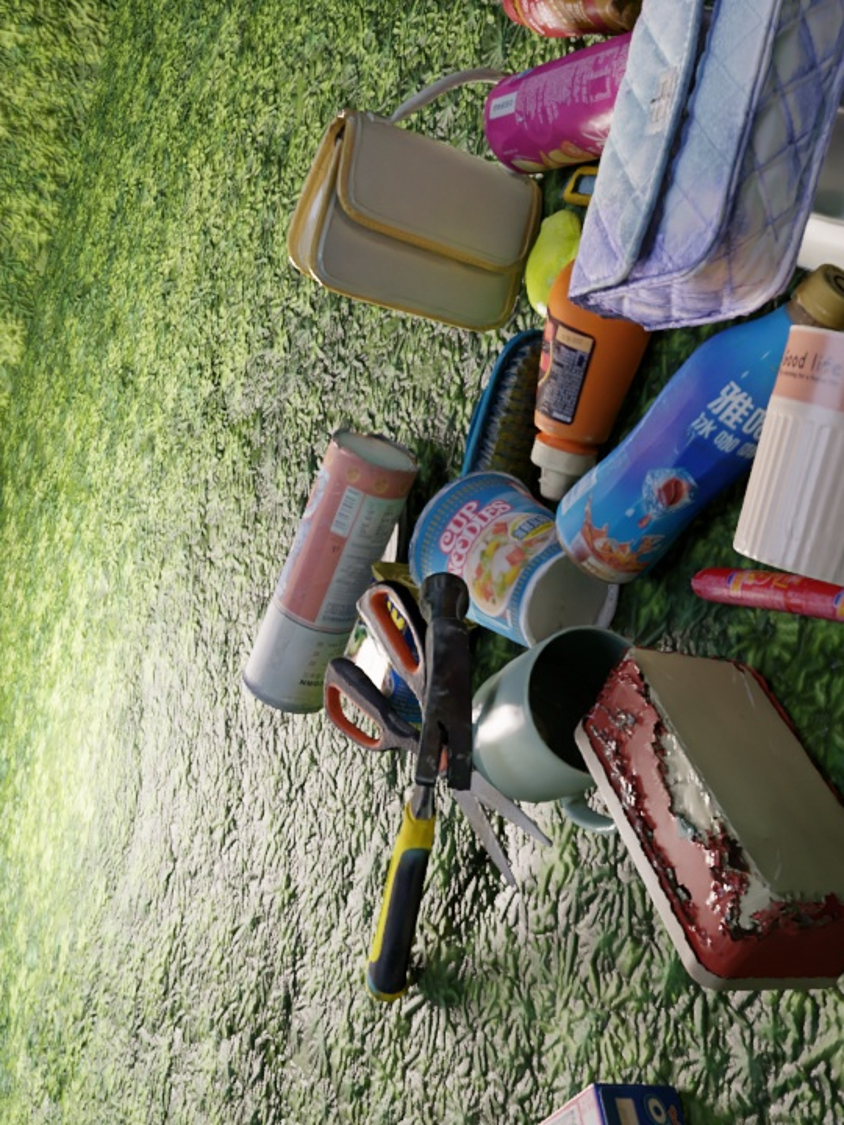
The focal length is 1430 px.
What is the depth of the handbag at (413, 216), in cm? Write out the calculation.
Opposite edges: (464, 70), (463, 329)
True size ≈ 17.9 cm
Size in the image = √((464 − 463)² + (329 − 70)²) = 259 px
Depth = focal length × true size ÷ size in the image = 1430 × 17.9 ÷ 259 = 98.8 cm
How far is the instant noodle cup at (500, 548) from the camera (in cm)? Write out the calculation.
Opposite edges: (427, 503), (606, 627)
True size ≈ 13.3 cm
Size in the image = √((606 − 427)² + (627 − 503)²) = 218 px
Depth = focal length × true size ÷ size in the image = 1430 × 13.3 ÷ 218 = 87.2 cm
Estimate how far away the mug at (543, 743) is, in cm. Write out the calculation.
Opposite edges: (591, 626), (591, 832)
True size ≈ 11.6 cm
Size in the image = 832 − 626 = 206 px
Depth = focal length × true size ÷ size in the image = 1430 × 11.6 ÷ 206 = 80.5 cm
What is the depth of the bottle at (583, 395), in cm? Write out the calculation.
Opposite edges: (576, 260), (539, 481)
True size ≈ 13.8 cm
Size in the image = √((576 − 539)² + (481 − 260)²) = 224 px
Depth = focal length × true size ÷ size in the image = 1430 × 13.8 ÷ 224 = 88.1 cm
